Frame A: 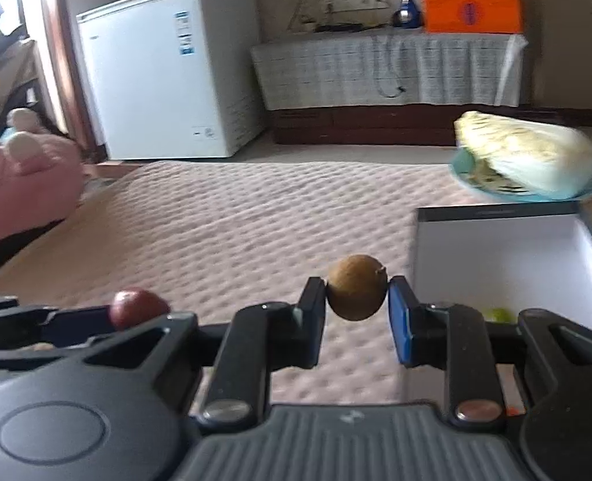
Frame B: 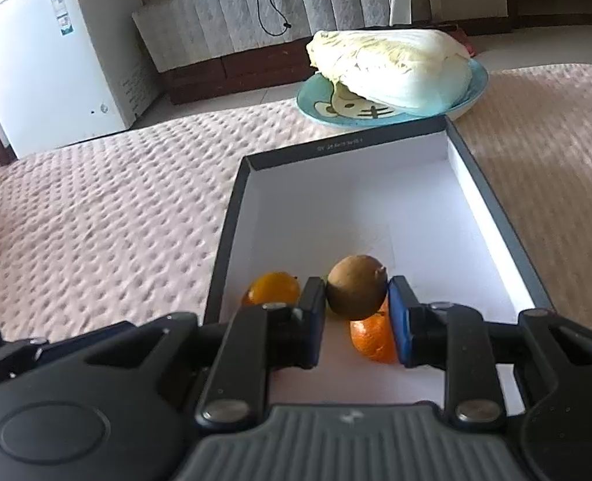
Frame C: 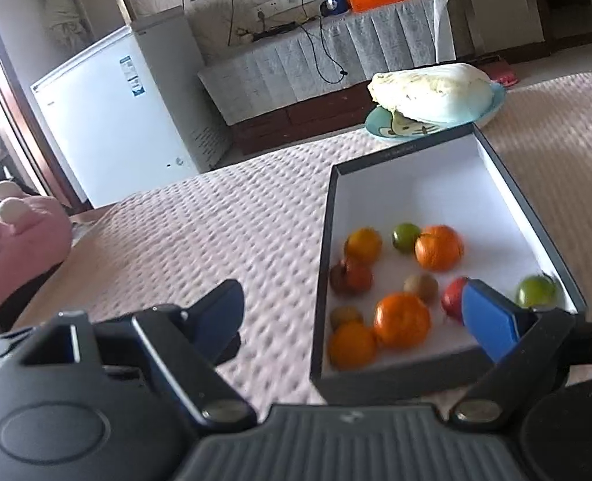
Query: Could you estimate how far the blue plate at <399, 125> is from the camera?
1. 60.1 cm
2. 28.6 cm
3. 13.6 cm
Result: 1
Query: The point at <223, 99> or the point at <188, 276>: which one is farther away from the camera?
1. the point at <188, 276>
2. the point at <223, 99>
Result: 2
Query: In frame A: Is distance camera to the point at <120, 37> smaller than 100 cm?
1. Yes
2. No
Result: 2
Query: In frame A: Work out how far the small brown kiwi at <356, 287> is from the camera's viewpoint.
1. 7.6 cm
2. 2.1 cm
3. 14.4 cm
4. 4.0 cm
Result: 3
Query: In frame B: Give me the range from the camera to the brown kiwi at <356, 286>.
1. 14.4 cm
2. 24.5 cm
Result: 1
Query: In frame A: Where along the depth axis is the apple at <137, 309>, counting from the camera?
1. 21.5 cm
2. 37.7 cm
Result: 1
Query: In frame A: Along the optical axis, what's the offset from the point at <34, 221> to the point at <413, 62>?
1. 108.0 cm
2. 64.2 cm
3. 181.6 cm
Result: 1
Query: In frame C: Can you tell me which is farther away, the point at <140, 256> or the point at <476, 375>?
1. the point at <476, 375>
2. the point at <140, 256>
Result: 2
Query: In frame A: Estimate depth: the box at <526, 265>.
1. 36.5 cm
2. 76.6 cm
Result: 1
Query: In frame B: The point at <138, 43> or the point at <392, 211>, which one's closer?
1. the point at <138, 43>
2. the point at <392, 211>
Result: 2
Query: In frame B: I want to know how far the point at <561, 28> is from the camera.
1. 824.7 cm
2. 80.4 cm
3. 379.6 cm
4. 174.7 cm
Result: 4
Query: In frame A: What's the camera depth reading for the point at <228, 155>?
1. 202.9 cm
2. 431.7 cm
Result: 1
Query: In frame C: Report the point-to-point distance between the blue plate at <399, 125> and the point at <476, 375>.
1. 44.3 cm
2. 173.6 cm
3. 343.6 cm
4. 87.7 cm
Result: 1
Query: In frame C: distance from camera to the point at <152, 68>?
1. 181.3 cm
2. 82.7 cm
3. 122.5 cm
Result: 1
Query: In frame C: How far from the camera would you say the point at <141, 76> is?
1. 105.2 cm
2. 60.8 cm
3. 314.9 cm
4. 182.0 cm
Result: 4
